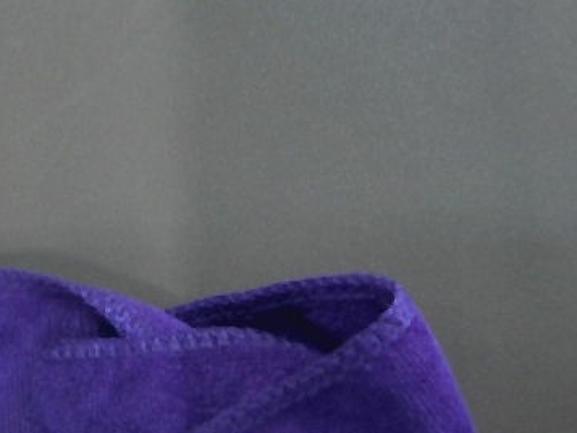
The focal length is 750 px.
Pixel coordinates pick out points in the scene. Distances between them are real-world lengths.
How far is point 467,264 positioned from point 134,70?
0.104 m

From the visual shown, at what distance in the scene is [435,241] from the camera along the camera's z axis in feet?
0.625

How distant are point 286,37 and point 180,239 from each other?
6.1 cm

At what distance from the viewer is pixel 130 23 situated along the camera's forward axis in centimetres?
20.9

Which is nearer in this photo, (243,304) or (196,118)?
(243,304)

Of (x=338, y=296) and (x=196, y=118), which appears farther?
(x=196, y=118)

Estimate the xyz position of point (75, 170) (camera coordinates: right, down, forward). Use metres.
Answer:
(-0.059, -0.013, 0.207)

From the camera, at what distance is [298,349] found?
0.174 m

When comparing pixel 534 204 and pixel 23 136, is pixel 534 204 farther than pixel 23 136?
No

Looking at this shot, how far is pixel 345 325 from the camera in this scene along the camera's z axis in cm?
17.5

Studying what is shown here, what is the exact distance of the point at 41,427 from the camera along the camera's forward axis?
0.184 meters

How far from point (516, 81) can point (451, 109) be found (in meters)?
0.018

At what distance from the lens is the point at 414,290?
0.190 metres

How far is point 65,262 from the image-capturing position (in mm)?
205

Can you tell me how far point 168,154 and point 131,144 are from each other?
0.036 ft

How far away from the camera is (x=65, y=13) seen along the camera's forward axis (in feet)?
0.696

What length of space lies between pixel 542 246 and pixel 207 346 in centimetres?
8.7

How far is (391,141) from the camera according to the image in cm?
19.5

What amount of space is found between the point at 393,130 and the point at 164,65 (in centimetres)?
6.5

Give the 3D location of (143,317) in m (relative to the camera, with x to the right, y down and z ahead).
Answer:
(-0.036, 0.025, 0.182)

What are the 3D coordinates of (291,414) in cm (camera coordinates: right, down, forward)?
(0.1, 4.3, 16.1)
